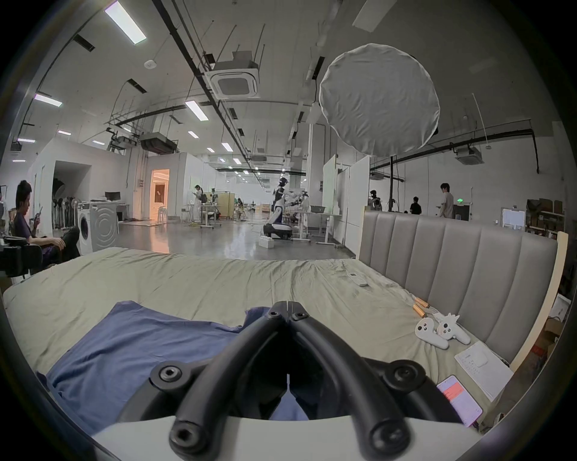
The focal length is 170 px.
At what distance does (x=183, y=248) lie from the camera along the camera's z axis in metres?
2.847

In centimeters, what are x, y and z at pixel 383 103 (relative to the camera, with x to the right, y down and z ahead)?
(60.2, -81.4, 77.3)

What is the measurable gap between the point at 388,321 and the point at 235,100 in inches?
297.99

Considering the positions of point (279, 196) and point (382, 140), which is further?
point (279, 196)

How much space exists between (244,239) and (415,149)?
381.2 cm

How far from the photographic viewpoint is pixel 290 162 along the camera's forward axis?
7.352 meters

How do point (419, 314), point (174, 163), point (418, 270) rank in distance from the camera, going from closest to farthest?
point (419, 314), point (418, 270), point (174, 163)

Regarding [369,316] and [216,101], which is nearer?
[369,316]

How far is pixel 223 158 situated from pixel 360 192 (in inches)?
265.86

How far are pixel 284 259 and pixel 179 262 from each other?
1.938 meters

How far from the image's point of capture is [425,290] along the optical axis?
521mm

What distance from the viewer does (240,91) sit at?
2.691 meters

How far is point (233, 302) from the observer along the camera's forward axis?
21.50 inches

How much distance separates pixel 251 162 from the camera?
24.385ft

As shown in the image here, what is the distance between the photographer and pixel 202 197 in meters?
5.717

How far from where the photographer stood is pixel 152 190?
5.702m

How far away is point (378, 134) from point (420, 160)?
8.287 meters

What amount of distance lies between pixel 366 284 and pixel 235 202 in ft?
23.078

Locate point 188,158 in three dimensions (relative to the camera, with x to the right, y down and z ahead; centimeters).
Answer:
(-423.0, -307.5, 598.3)

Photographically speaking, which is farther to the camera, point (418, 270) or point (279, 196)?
point (279, 196)

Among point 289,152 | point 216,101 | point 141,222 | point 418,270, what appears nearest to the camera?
point 418,270

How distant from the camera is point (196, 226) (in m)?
5.246

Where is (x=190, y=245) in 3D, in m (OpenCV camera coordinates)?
(-2.007, 0.306, 3.129)
